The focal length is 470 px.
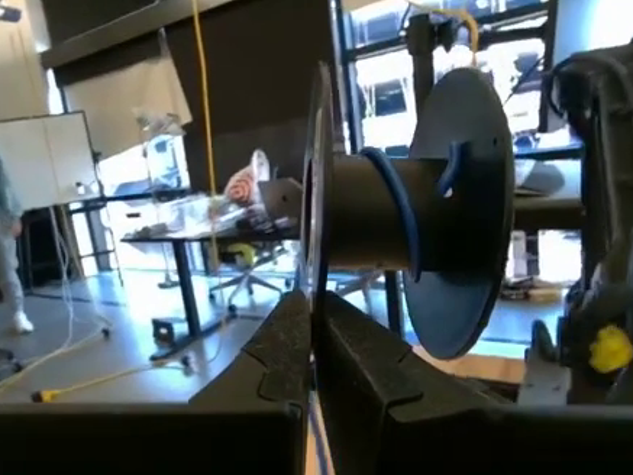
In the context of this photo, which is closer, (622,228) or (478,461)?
(478,461)

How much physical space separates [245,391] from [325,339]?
0.095ft

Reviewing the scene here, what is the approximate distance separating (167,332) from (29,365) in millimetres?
939

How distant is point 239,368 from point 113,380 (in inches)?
118.10

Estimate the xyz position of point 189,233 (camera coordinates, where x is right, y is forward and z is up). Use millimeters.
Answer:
(-725, 2589, 20)

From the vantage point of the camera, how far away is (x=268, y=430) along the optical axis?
34 millimetres

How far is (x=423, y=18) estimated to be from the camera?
1.014 metres

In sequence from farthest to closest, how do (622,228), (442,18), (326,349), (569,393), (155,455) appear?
1. (442,18)
2. (569,393)
3. (622,228)
4. (326,349)
5. (155,455)

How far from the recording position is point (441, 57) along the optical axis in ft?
3.389

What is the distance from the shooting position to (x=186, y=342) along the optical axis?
10.356 feet

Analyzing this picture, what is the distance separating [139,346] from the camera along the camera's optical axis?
3143mm

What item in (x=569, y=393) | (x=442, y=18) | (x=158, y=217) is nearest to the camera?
(x=569, y=393)

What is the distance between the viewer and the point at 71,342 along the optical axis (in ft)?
10.822

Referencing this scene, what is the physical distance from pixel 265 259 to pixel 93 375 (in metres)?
1.581

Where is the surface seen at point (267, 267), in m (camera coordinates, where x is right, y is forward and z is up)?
(-0.417, 3.863, -0.246)

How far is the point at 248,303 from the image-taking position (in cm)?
373.6

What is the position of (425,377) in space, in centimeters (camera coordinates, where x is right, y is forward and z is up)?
(1.5, 6.8, -2.0)

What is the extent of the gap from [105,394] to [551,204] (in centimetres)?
246.5

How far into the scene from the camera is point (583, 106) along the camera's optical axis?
0.433 metres

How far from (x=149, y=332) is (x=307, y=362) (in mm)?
3623

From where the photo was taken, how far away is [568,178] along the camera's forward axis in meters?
1.084

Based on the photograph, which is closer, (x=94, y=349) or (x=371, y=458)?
(x=371, y=458)

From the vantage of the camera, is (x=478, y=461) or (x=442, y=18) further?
(x=442, y=18)
